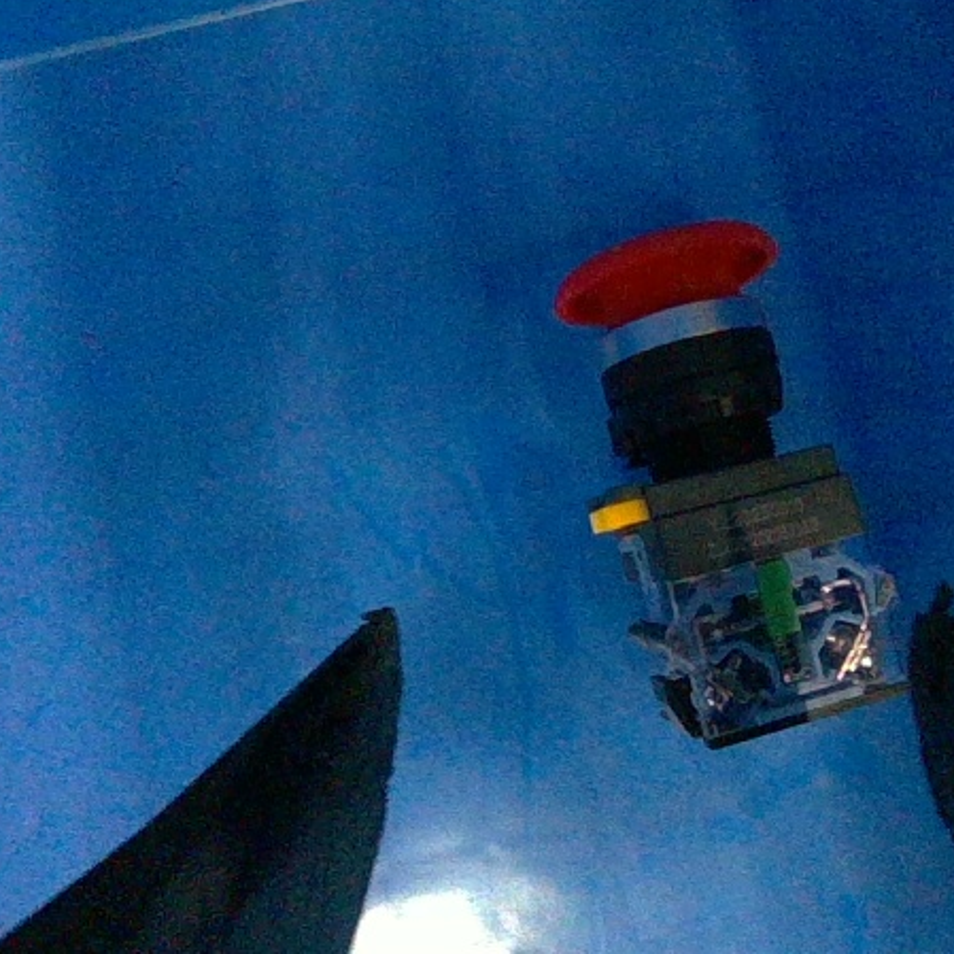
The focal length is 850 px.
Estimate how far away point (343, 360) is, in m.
0.18
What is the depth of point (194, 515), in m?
0.18
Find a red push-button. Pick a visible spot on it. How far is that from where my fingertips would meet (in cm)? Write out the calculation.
Where the fingertips would meet: pixel (647, 644), depth ≈ 10.0 cm
Red push-button: pixel (691, 275), depth ≈ 14.6 cm
Forward = object depth − fingertip depth = 14.6 − 10.0 = 4.6 cm
Right of the fingertips ≈ 1.1 cm
Down from the fingertips ≈ -5.4 cm
Distance = √(forward² + right² + down²) = √(4.6² + 1.1² + (-5.4)²) = 7.2 cm
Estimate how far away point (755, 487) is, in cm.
13.6
